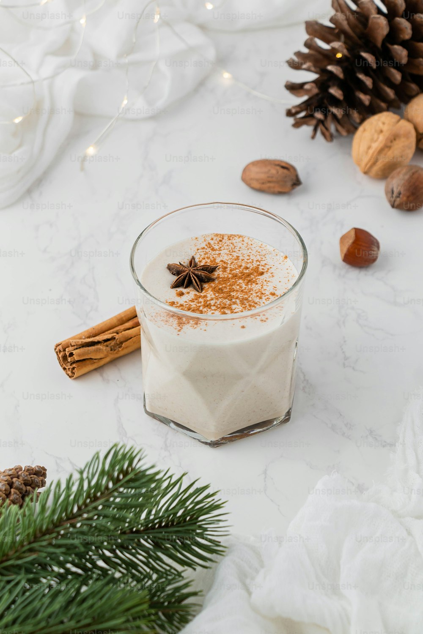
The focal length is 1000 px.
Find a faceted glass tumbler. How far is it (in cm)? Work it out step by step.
Location: (214, 347)
Edges: (218, 202), (220, 444)
Span in the image = sqrt((220 - 218)^2 + (444 - 202)^2) = 242 px
Real span ≈ 12.0 cm
Distance from the camera = focal length * real span / span in the image = 1000 * 12.0 / 242 = 49.6 cm
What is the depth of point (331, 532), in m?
0.441
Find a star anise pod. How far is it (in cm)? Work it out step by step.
Location: (191, 274)
Edges: (167, 269), (215, 277)
Span in the image = sqrt((215 - 167)^2 + (277 - 269)^2) = 49 px
Real span ≈ 2.4 cm
Distance from the camera = focal length * real span / span in the image = 1000 * 2.4 / 49 = 49.0 cm
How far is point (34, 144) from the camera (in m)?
0.699
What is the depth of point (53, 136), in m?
0.708
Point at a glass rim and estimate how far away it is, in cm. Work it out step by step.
Location: (232, 314)
Edges: (130, 272), (307, 257)
Span in the image = sqrt((307 - 130)^2 + (272 - 257)^2) = 178 px
Real span ≈ 8.2 cm
Distance from the camera = focal length * real span / span in the image = 1000 * 8.2 / 178 = 46.1 cm
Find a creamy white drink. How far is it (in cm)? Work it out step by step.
Location: (223, 345)
Edges: (212, 438), (229, 235)
Span in the image = sqrt((229 - 212)^2 + (438 - 235)^2) = 204 px
Real span ≈ 10.1 cm
Distance from the camera = focal length * real span / span in the image = 1000 * 10.1 / 204 = 49.5 cm
